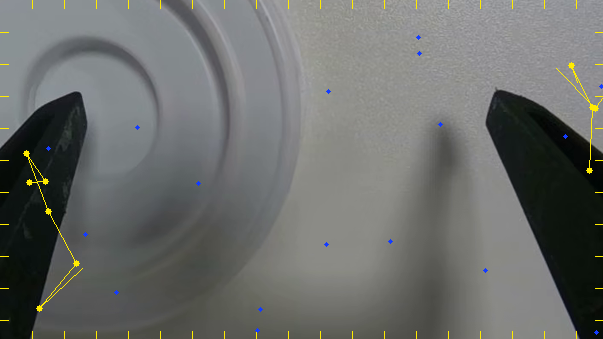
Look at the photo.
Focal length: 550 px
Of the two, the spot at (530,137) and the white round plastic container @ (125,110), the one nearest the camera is the spot at (530,137).
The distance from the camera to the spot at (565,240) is 10 centimeters.
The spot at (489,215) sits 16 centimeters from the camera.
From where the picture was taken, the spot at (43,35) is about 13 centimeters away.
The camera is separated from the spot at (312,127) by 15 centimeters.
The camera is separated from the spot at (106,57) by 13 centimeters.
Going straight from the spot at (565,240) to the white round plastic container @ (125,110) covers 10 centimeters.
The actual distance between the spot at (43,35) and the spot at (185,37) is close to 4 centimeters.
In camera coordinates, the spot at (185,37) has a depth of 12 centimeters.
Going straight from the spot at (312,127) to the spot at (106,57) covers 6 centimeters.
